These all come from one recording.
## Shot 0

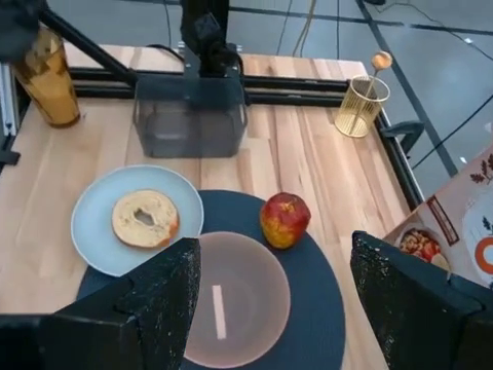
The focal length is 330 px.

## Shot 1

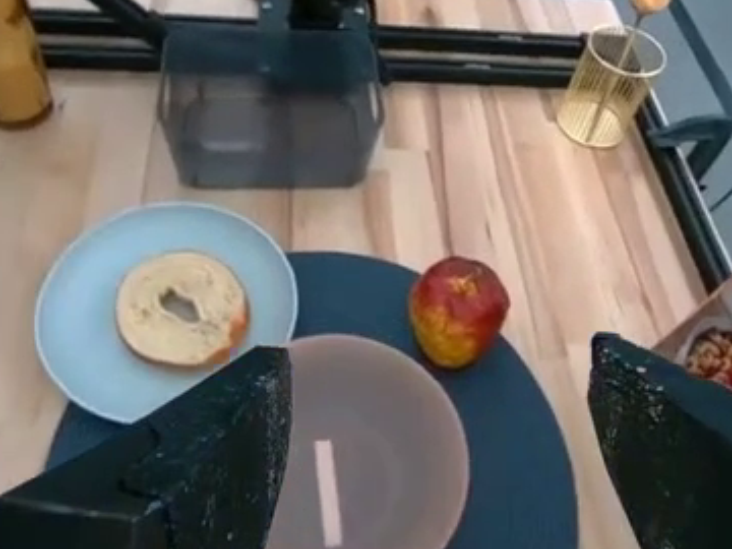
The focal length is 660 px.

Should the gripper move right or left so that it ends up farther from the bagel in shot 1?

Right

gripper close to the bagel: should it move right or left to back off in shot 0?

Right

